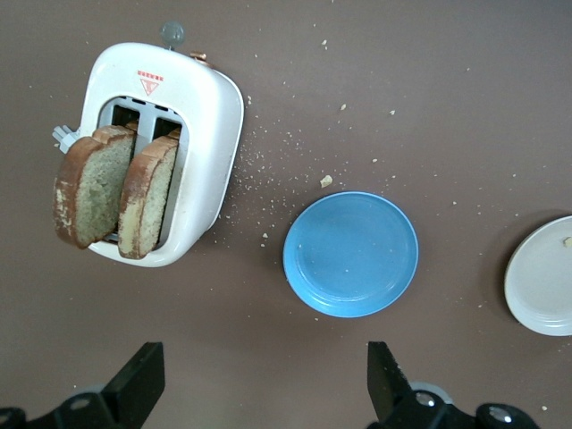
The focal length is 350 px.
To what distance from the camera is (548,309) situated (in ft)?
1.778

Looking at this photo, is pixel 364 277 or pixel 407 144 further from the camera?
pixel 364 277

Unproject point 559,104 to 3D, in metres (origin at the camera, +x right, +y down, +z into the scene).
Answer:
(0.373, -0.157, 0.472)

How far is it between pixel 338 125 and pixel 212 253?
26.8cm

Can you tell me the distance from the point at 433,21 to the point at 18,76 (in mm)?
561

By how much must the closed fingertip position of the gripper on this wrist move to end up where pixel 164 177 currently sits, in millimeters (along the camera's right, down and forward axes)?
(-107, -101, 159)

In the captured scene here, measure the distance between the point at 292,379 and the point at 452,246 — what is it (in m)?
0.347

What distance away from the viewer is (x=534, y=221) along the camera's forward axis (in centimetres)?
51.7

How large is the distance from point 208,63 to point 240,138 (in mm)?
108

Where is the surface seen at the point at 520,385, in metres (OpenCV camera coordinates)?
(0.402, 0.290, 0.596)

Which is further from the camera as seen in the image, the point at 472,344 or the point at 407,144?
the point at 472,344

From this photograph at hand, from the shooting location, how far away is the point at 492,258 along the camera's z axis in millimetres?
534

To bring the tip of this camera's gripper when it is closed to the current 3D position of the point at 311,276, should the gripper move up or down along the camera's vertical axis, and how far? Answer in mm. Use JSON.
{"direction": "down", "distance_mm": 28}

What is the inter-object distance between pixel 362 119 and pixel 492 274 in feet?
1.052

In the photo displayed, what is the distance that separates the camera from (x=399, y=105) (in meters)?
0.476

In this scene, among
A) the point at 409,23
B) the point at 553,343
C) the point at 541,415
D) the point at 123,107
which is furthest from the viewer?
the point at 541,415

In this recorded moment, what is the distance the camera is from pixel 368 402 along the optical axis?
60.8 centimetres

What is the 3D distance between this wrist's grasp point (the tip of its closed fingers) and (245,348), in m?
0.450

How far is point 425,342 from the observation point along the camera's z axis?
1.889ft

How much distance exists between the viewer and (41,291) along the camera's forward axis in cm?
55.8

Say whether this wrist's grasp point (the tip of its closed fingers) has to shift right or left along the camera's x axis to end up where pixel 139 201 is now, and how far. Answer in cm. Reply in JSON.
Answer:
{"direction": "left", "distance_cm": 10.9}

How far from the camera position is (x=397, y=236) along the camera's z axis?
0.515 m

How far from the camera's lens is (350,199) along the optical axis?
19.54 inches

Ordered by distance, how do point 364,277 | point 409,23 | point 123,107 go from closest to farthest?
point 123,107, point 409,23, point 364,277

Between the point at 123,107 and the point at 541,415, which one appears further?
the point at 541,415

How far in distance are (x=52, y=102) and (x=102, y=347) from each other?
15.61 inches

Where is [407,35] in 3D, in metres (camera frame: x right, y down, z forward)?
(0.155, -0.241, 0.452)
